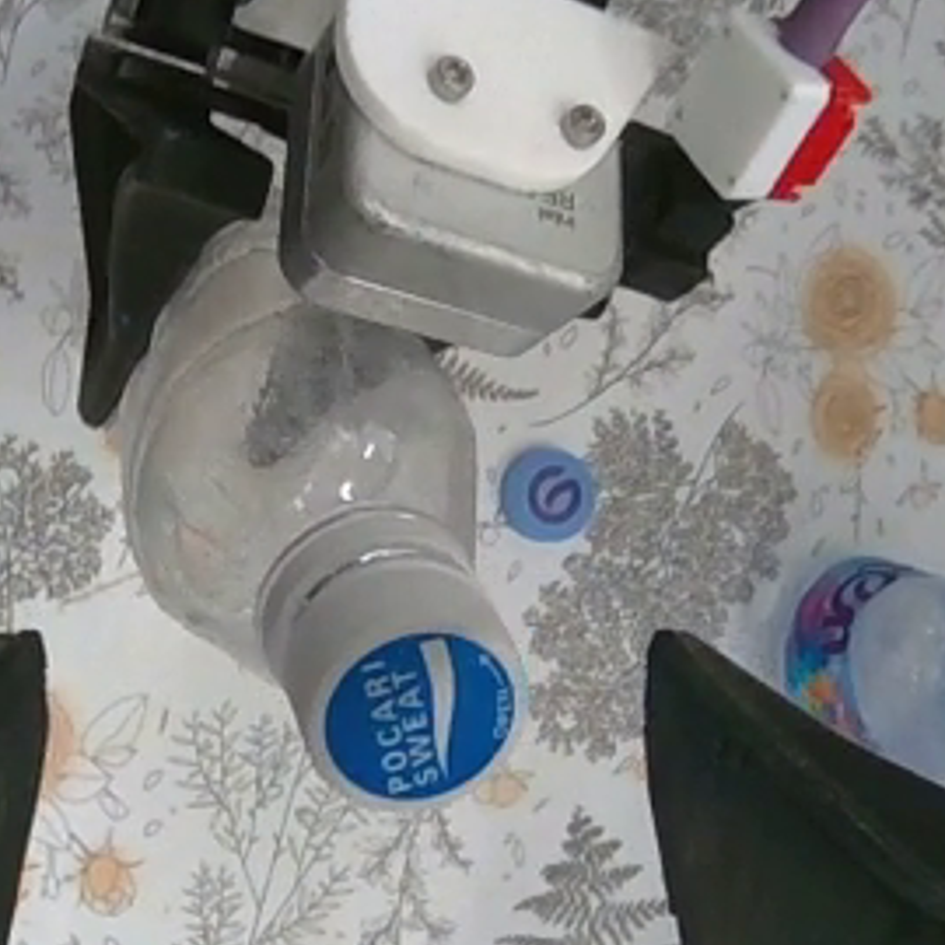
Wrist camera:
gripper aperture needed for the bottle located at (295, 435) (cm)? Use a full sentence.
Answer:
The bottle located at (295, 435) has a width of 5.5 centimetres.
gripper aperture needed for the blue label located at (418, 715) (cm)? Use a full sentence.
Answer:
The blue label located at (418, 715) has a width of 2.4 centimetres.
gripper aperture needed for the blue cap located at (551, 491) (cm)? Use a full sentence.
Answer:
The blue cap located at (551, 491) has a width of 3.2 centimetres.
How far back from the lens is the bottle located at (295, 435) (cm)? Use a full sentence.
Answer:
The bottle located at (295, 435) has a depth from the camera of 20.0 centimetres.
